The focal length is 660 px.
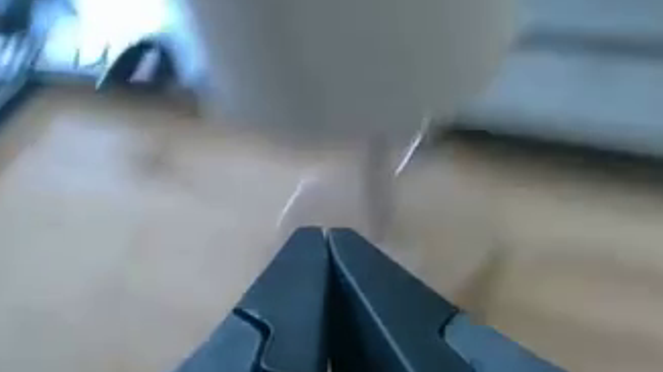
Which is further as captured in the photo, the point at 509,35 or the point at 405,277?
the point at 509,35

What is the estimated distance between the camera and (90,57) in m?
0.659

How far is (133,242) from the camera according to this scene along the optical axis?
0.490m

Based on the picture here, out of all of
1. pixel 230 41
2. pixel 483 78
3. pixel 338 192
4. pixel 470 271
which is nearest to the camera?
pixel 230 41

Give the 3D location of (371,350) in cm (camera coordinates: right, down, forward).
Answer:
(0.4, 1.9, 7.8)

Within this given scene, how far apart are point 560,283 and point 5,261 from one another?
1.311ft

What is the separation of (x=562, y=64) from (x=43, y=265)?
176.0 cm

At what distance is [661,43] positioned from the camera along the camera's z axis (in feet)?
6.399

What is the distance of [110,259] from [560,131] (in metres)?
0.337

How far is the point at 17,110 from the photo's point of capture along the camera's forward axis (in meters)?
0.637

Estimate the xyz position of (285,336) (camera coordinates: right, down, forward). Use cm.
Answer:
(-0.5, 1.5, 6.9)

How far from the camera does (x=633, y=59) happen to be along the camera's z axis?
1921 mm

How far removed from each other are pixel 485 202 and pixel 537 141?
0.094 metres

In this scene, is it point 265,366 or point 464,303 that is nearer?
point 265,366

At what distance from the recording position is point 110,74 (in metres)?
0.648

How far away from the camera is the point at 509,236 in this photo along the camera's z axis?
441 mm

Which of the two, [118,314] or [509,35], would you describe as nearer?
[509,35]

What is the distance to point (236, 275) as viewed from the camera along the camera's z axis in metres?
0.454

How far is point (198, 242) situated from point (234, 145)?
0.340 feet

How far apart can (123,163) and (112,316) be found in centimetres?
15.7

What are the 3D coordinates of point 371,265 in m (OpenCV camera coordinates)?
(0.005, 0.011, 0.091)

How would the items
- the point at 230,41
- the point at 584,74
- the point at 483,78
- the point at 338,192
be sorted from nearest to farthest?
the point at 230,41, the point at 483,78, the point at 338,192, the point at 584,74

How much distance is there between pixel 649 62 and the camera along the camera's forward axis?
74.93 inches
